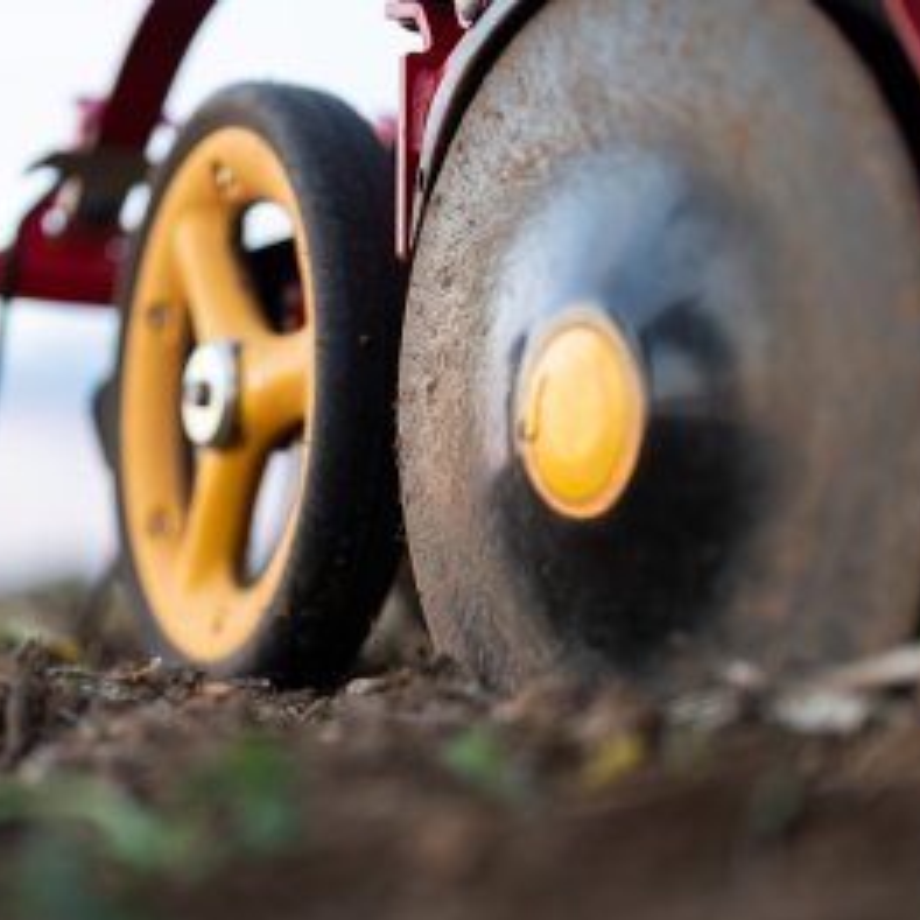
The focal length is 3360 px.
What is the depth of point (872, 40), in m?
1.23
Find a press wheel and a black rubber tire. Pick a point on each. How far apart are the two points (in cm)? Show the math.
Press wheel: at (264, 393), depth ≈ 163.3 cm
Black rubber tire: at (341, 386), depth ≈ 152.4 cm
Difference in the image plane ≈ 3.8 cm
Depth difference = 163.3 - 152.4 = 10.9 cm
Total distance = √(difference in the image plane² + depth difference²) = √(3.8² + 10.9²) = 11.5 cm
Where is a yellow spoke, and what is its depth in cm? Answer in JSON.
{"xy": [218, 515], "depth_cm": 171.5}
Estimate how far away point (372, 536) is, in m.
1.55
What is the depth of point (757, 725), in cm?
116.7
